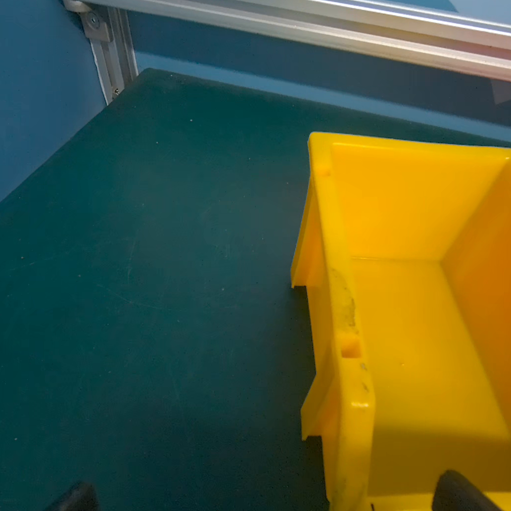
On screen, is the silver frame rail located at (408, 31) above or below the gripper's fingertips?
above
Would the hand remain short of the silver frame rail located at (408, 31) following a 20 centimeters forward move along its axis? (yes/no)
yes
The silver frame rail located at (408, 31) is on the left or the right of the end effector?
right
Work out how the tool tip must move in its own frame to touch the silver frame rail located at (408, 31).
right: 12.8 centimeters / up: 14.6 centimeters / forward: 27.9 centimeters
